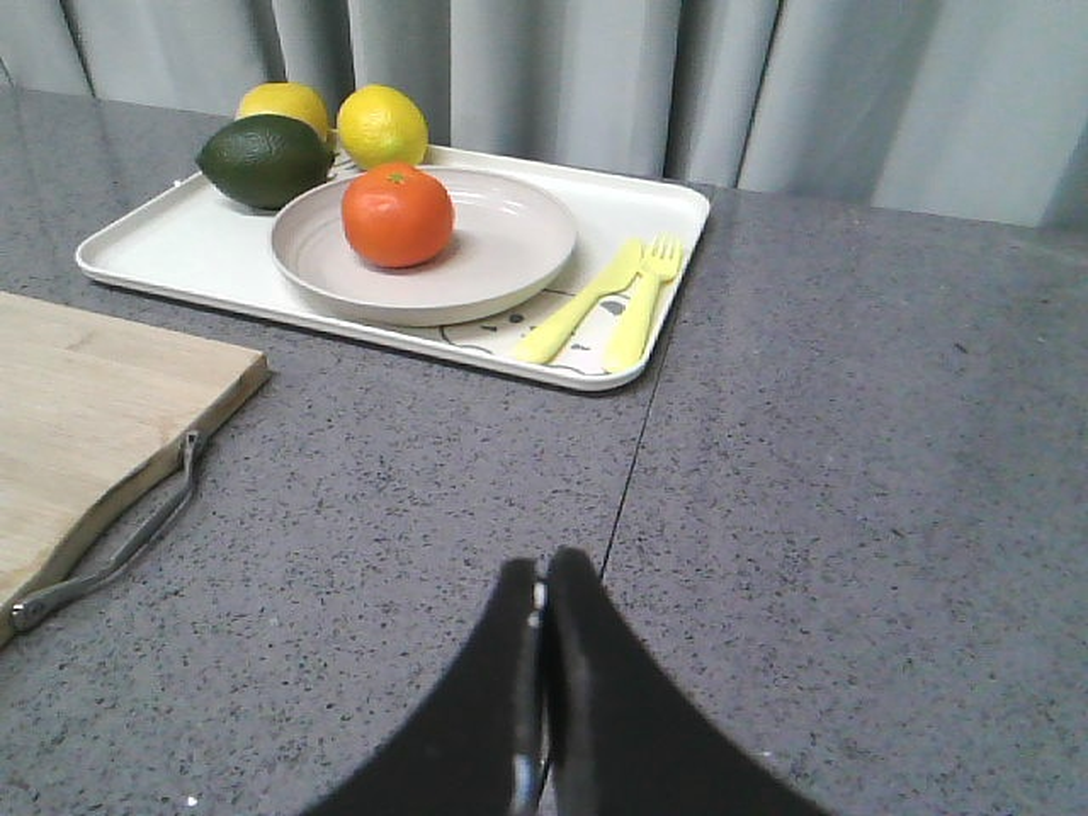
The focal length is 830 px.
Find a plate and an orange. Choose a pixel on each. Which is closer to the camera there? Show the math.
Plate: at (515, 233), depth ≈ 59.3 cm
Orange: at (395, 208), depth ≈ 51.7 cm
Compare the depths: 51.7 < 59.3
Answer: orange
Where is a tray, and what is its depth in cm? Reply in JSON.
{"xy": [194, 247], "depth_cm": 57.1}
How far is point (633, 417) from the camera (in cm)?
44.3
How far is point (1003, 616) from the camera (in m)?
0.347
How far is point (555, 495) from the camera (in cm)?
39.5
